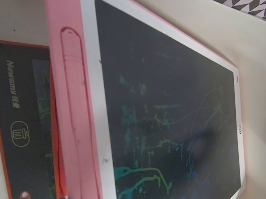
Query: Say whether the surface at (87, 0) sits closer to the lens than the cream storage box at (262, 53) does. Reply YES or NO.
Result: YES
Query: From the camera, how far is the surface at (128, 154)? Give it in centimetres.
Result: ~12.1 cm
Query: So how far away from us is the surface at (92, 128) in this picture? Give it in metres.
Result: ~0.104 m
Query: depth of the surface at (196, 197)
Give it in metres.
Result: ~0.170 m
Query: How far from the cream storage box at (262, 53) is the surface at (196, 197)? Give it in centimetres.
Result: ~21.2 cm
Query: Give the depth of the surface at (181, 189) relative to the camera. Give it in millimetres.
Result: ~156 mm
